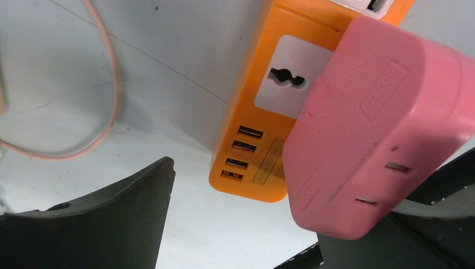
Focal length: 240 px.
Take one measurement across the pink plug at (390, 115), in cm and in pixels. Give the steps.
Actual size ≈ 6.3 cm
Edge pixels: (332, 236), (427, 40)
Size in the image = √((427 - 332)² + (236 - 40)²) = 218 px
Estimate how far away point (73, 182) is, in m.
0.191
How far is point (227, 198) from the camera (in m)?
0.196
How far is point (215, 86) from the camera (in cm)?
14.1
